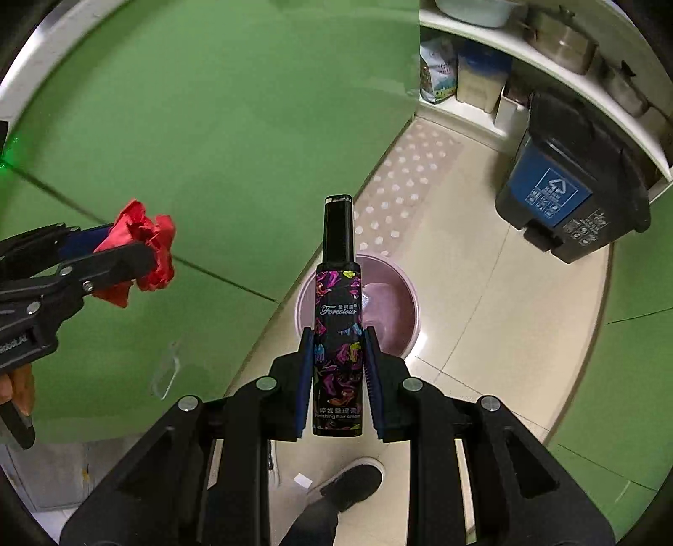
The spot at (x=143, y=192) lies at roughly 21.4 centimetres from the camera.
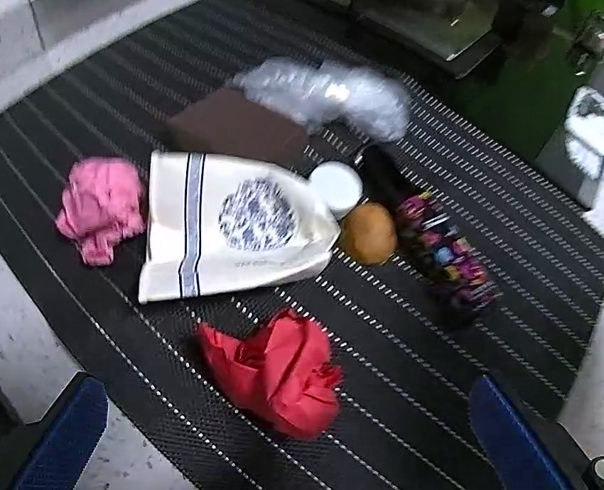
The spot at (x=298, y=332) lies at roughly 17.5 centimetres from the camera.
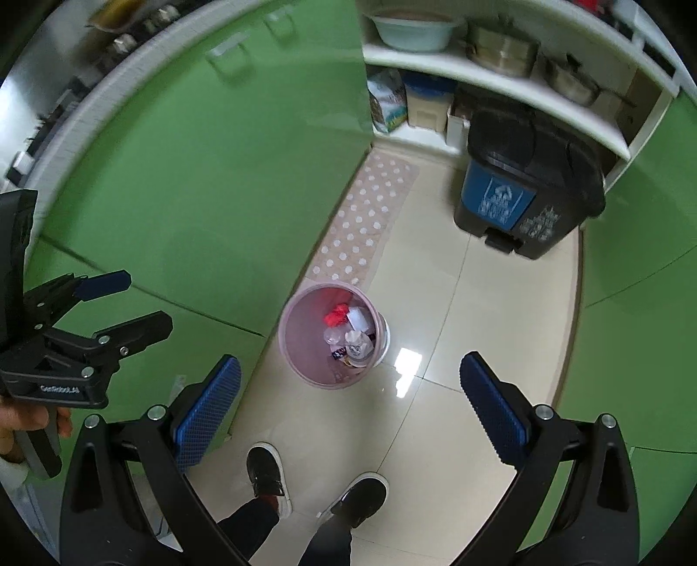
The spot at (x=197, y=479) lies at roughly 68.2 centimetres from the camera.
